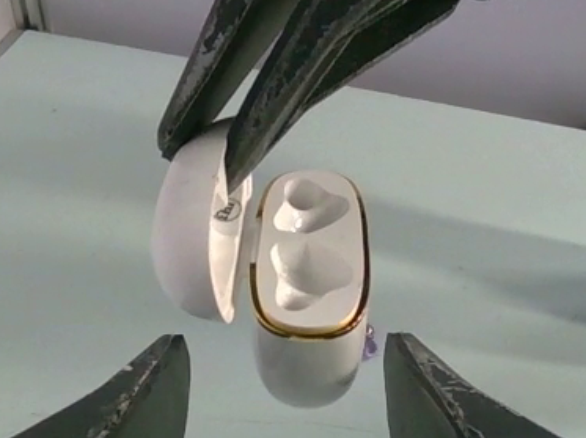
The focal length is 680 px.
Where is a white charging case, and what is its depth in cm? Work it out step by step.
Pixel: (303, 250)
Endpoints: (154, 219), (367, 312)
Span in pixels = √((367 − 154)² + (312 − 219)²) = 232 px
Real span ≈ 4.3 cm
Distance from the camera = focal length × real span / span in pixels = 680 × 4.3 / 232 = 12.6 cm
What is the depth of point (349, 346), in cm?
12.6
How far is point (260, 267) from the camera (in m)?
0.13
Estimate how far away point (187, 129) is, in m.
0.14
